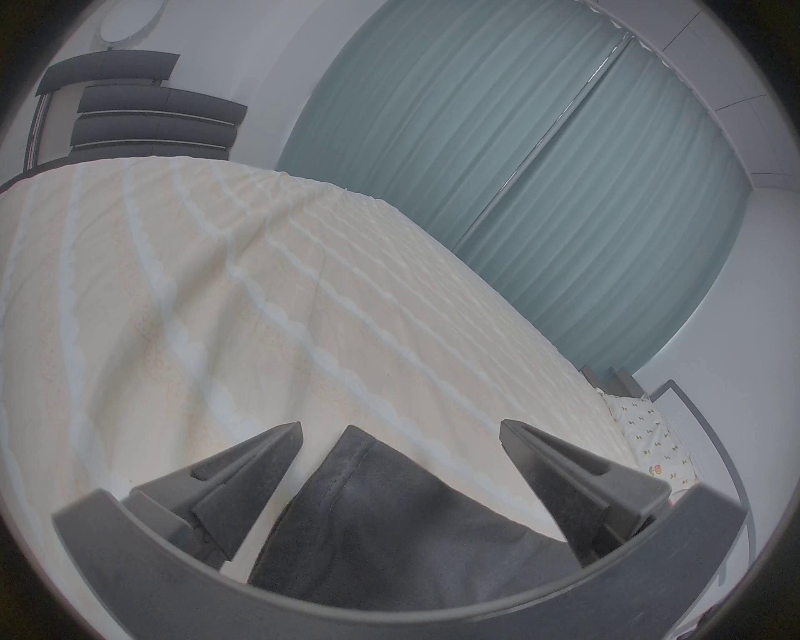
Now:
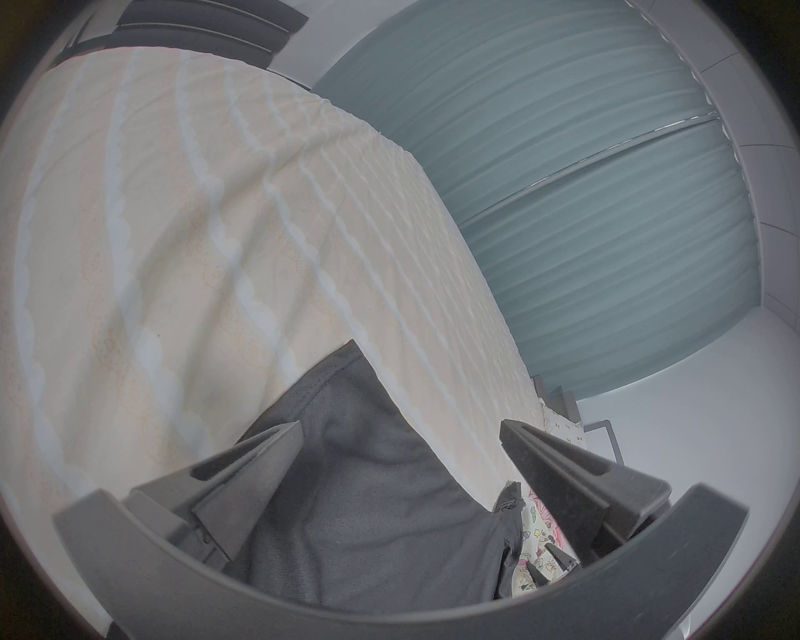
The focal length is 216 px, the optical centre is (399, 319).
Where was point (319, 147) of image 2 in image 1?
[285, 216]
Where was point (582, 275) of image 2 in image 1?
[588, 249]
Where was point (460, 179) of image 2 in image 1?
[437, 207]
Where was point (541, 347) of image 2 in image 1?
[578, 337]
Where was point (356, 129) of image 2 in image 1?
[321, 191]
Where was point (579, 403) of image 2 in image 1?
[635, 375]
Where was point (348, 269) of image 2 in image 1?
[348, 336]
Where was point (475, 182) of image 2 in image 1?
[452, 204]
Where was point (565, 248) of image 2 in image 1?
[561, 231]
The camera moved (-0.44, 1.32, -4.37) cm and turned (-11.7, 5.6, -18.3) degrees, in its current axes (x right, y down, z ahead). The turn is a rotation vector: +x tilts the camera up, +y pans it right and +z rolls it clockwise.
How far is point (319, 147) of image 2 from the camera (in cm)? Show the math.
In image 1: (285, 216)
Lens distortion: too large to triangulate
Depth by eye ≈ 27.0 cm
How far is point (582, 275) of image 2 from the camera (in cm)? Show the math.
In image 1: (588, 249)
Lens distortion: too large to triangulate
Depth by eye ≈ 109.7 cm
